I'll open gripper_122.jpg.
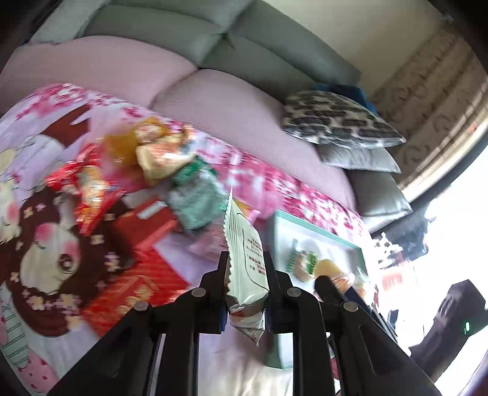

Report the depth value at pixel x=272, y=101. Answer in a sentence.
Judging by eye, pixel x=272, y=101 is 66.6 centimetres from the camera.

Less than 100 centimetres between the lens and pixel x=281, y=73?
yes

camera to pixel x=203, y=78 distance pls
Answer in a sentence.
Seen from the camera, pixel x=203, y=78 lies at a depth of 53.1 centimetres.

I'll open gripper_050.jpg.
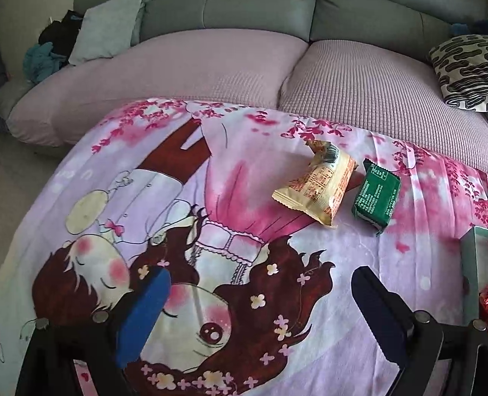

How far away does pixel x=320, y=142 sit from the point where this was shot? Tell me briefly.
The camera sees pixel x=320, y=142 at a depth of 24.0 centimetres.

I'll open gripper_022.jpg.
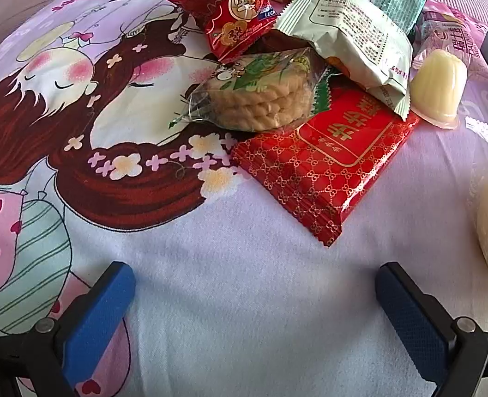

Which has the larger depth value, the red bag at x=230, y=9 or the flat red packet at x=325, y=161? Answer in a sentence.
Comparing the flat red packet at x=325, y=161 and the red bag at x=230, y=9, the more distant object is the red bag.

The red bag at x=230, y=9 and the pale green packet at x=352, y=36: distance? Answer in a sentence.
The straight-line distance between the red bag at x=230, y=9 and the pale green packet at x=352, y=36 is 8.5 centimetres.

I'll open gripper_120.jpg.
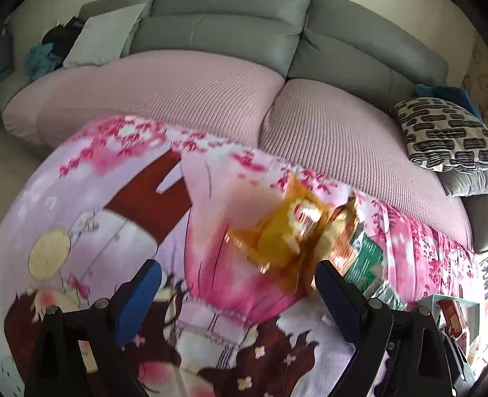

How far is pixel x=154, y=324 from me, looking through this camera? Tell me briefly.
Pixel x=154, y=324 is at a depth of 12.5 centimetres.

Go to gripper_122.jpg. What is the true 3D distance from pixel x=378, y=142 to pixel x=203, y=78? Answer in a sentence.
The segment joining pixel x=378, y=142 and pixel x=203, y=78 has a length of 63.4 centimetres.

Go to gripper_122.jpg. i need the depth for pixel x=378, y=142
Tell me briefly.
The z-distance from the camera to pixel x=378, y=142 is 46.5 centimetres.

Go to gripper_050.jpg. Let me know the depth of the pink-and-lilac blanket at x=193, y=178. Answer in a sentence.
The pink-and-lilac blanket at x=193, y=178 lies at roughly 25.2 centimetres from the camera.

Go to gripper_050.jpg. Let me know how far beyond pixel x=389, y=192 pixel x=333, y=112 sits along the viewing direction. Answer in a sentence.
The difference in camera distance, pixel x=333, y=112 minus pixel x=389, y=192, is 14.3 centimetres.

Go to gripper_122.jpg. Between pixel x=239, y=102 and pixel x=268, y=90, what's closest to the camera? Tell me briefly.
Depth-wise, of pixel x=239, y=102 and pixel x=268, y=90, the nearer is pixel x=239, y=102.

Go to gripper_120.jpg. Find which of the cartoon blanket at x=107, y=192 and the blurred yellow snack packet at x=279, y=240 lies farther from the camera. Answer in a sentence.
Seen from the camera, of the cartoon blanket at x=107, y=192 and the blurred yellow snack packet at x=279, y=240 the further one is the cartoon blanket.

